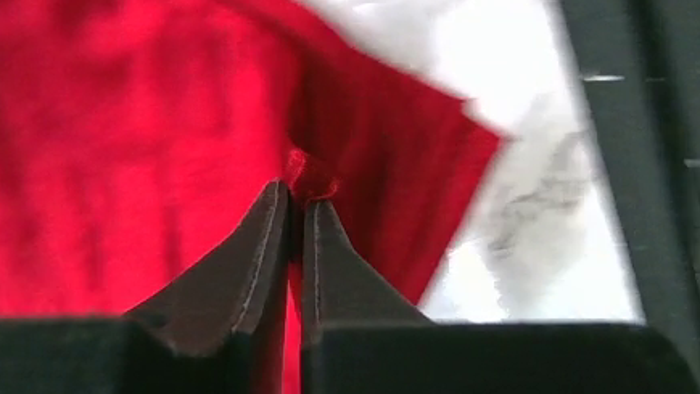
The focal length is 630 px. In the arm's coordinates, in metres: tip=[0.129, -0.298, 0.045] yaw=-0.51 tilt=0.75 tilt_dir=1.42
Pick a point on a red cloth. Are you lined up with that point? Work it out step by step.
Red cloth: pixel (60, 100)
Going straight down, the gripper lands at: (339, 182)
Offset right in the image: about -0.094 m
Offset up in the image: about 0.019 m
Image right, in the arm's axes = (cos(yaw), sin(yaw)) = (cos(-0.51), sin(-0.51)) = (0.873, -0.488)
Image up, in the arm's axes = (-sin(yaw), cos(yaw)) = (0.488, 0.873)
Move = offset right * image right + offset up * image up = -0.094 * (0.873, -0.488) + 0.019 * (0.488, 0.873) = (-0.073, 0.062) m
Target = tip + move = (0.129, -0.298) + (-0.073, 0.062) = (0.056, -0.236) m
Length of the move = sqrt((-0.073)^2 + 0.062^2) = 0.096 m
Lined up (within 0.02 m)? 0.096 >= 0.02, so no
